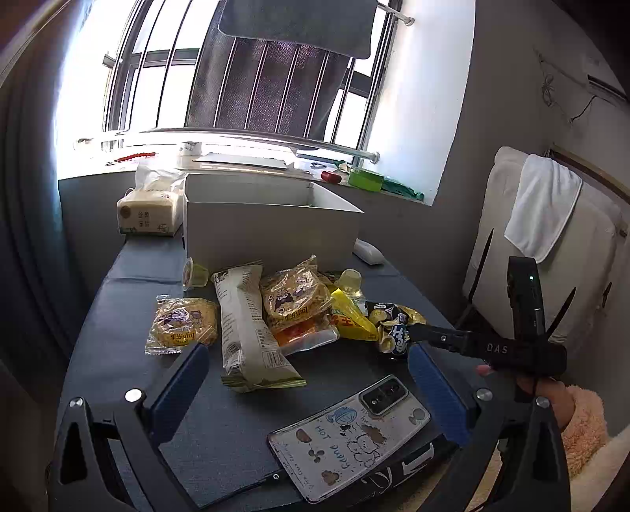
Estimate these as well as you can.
Query: If I'm looking through this camera, how far away is the white cardboard box at (271, 232)? Roughly is fine.
Result: The depth is 14 inches.
Query: If I'm looking through this camera, how far away is the spot at (250, 391)? Roughly is fine.
Result: The depth is 8 inches.
Query: If I'm looking through this camera, how far away is the tissue pack at (149, 215)? Roughly is fine.
Result: The depth is 15 inches.
Query: If I'm looking through this camera, how far away is the long beige packet at (248, 326)? Roughly is fine.
Result: The depth is 9 inches.
Query: If I'm looking through this camera, how far away is the spot at (172, 422)? Roughly is fine.
Result: The depth is 3 inches.
Query: If I'm looking through this camera, how far away is the spot at (199, 131)? Roughly is fine.
Result: The depth is 30 inches.
Query: please estimate depth for the cartoon case at (350, 433)
Roughly is fine.
Result: I'd say 7 inches.
